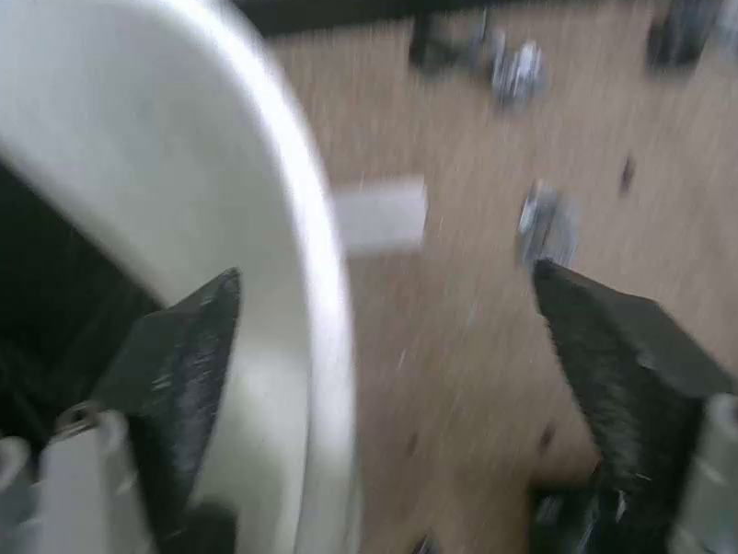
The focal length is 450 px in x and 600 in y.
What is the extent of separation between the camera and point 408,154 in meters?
0.465

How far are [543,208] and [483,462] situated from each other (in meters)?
0.191

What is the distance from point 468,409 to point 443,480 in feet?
0.170

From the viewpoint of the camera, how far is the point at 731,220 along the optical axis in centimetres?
42.8

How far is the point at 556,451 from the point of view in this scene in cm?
38.6

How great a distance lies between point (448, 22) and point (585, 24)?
145 millimetres

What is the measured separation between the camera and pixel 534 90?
467 millimetres

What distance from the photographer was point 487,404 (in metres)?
0.397

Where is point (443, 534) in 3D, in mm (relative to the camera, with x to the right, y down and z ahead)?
(61, 160, 368)

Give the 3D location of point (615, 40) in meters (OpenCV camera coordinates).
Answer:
(0.259, -0.187, 0.479)

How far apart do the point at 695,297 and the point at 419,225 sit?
0.254m

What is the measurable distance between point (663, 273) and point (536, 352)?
0.133m

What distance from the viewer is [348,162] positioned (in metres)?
0.467

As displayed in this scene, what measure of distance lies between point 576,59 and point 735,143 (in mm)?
160

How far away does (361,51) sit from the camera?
505 millimetres

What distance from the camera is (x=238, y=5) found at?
1.592 ft

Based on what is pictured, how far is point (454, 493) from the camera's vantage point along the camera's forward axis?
377mm

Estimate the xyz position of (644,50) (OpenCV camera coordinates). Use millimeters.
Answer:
(286, -177, 474)
